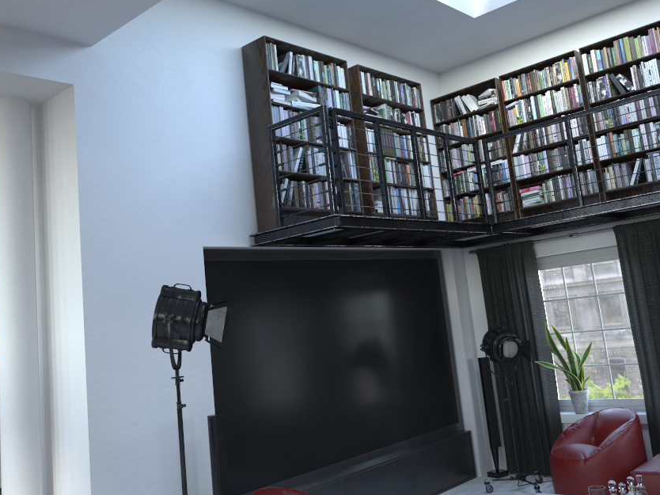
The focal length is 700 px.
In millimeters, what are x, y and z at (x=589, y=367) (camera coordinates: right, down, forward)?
(2629, 1208, 7152)

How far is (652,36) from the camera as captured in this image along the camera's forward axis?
20.6ft

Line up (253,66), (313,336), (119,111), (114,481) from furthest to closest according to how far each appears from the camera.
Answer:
(313,336) → (253,66) → (119,111) → (114,481)

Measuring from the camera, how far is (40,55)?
180 inches

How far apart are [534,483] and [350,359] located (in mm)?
2013

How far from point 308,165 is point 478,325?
10.1 ft

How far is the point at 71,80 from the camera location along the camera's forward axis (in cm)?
472

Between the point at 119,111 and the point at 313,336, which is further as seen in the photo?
the point at 313,336

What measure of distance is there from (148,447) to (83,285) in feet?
3.79

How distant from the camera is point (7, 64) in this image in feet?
14.5

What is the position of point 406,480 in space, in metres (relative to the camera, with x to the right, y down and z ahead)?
(0.72, 2.17, 6.72)

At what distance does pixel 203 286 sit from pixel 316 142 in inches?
63.0

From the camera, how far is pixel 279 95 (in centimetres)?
574

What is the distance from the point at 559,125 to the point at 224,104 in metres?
3.41

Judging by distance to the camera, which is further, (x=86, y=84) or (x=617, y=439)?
(x=617, y=439)

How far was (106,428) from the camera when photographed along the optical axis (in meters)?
4.58

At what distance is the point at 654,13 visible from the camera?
652 centimetres

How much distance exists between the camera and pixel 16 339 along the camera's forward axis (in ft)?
15.3

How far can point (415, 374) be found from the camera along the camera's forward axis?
719 centimetres

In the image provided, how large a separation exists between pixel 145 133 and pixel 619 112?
4.34m

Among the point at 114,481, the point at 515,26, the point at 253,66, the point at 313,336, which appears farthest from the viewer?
the point at 515,26

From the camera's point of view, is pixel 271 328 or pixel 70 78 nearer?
pixel 70 78

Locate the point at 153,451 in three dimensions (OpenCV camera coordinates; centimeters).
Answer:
(-117, 134, 480)
